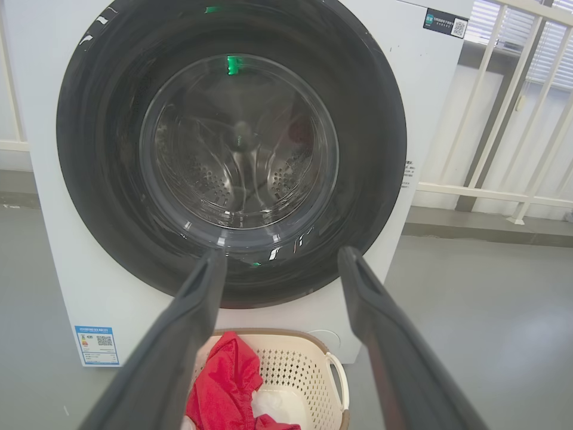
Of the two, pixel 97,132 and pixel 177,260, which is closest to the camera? pixel 97,132
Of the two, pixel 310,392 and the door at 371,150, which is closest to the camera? the door at 371,150
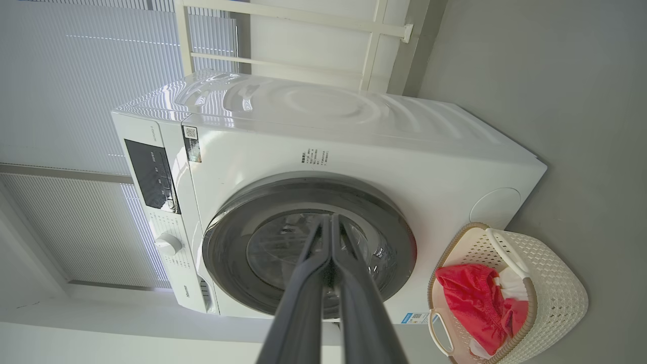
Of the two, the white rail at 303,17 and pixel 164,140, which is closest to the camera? pixel 164,140
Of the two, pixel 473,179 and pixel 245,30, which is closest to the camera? pixel 473,179
